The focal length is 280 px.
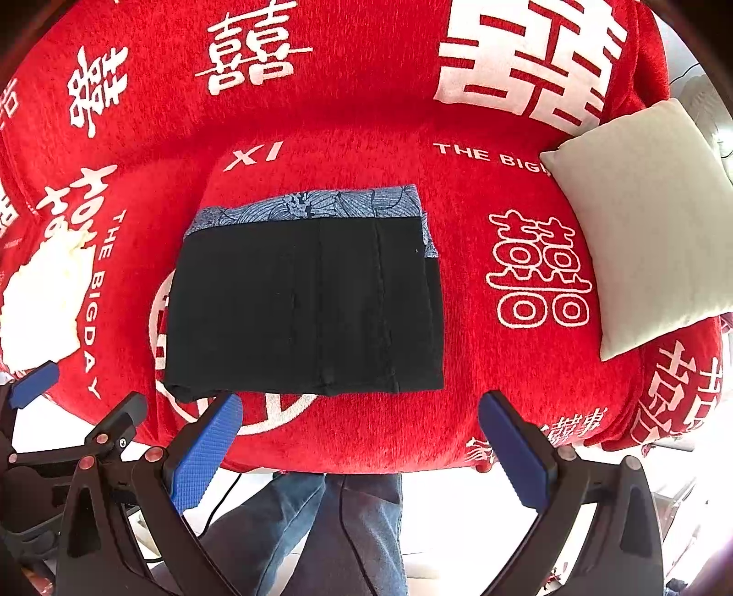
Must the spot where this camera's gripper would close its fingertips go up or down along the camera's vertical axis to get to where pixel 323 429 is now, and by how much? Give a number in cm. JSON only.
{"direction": "down", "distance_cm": 10.9}

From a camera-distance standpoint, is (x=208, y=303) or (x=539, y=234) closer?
(x=208, y=303)

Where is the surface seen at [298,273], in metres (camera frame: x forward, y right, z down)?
(0.257, -0.062, -0.027)

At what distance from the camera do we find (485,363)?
11.83 inches

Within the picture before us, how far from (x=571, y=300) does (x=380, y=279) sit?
28.8 centimetres

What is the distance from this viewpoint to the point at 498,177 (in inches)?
15.29

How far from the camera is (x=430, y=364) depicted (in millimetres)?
233

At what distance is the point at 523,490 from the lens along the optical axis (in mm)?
69

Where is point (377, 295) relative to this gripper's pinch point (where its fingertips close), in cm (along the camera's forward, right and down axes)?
(12.2, 1.1, -4.3)

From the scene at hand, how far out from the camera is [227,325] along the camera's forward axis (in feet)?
0.791

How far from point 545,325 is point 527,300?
43 mm

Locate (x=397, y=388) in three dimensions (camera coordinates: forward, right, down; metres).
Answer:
(0.227, 0.029, 0.072)

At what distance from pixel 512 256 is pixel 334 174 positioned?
0.916 feet

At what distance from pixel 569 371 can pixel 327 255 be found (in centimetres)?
34.5

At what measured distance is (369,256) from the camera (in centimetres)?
26.1

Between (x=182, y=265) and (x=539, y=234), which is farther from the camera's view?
(x=539, y=234)

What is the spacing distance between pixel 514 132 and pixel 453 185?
0.701ft

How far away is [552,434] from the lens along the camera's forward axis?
30.1 cm

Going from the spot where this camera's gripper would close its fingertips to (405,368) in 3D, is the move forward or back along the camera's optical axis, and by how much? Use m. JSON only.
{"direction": "forward", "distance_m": 0.101}

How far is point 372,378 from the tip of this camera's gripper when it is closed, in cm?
10.3

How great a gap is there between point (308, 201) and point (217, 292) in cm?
13.0

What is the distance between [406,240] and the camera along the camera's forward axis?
0.866 feet

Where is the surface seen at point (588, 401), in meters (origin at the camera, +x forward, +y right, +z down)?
(0.293, 0.332, 0.145)

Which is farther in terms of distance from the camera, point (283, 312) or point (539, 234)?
point (539, 234)

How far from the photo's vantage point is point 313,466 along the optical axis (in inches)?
12.04
